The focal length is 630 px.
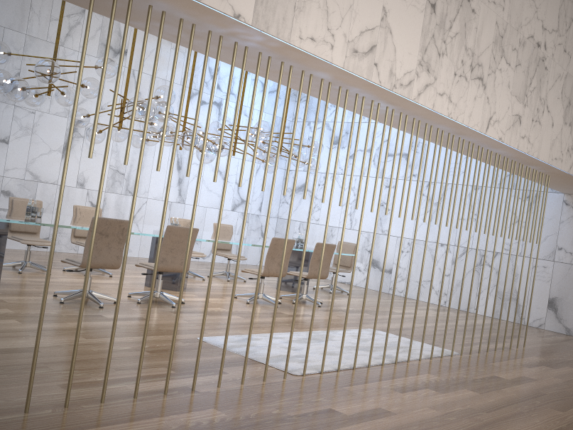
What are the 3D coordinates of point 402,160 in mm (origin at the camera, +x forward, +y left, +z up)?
(13783, -2559, 1201)

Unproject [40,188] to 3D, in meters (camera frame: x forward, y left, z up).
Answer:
(11.48, 4.46, 0.48)

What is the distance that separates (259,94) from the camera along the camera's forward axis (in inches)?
598

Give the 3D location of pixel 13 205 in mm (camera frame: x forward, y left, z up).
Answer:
(8970, 3859, 131)

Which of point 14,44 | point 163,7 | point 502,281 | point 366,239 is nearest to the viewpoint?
point 163,7

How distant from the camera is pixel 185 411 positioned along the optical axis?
13.1 feet

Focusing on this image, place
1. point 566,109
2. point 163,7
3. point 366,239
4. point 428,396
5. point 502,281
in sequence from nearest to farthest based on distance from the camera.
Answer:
point 163,7
point 428,396
point 566,109
point 502,281
point 366,239

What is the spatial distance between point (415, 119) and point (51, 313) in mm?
4071

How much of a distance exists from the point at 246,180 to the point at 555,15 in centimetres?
876

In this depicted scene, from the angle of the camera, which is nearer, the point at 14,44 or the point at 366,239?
the point at 14,44

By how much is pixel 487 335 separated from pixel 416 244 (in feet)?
13.1

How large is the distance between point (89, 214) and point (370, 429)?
6892 millimetres

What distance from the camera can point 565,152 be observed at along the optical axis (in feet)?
27.8

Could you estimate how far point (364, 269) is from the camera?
557 inches

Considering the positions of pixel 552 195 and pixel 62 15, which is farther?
pixel 552 195

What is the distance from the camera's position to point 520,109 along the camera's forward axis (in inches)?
286

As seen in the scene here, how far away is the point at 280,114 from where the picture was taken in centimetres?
1578

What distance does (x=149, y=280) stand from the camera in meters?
9.14

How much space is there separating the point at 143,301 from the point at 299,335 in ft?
6.82

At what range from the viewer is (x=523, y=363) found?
754 centimetres

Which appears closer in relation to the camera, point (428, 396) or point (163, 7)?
point (163, 7)

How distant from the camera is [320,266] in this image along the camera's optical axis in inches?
209

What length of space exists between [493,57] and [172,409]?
16.0 ft
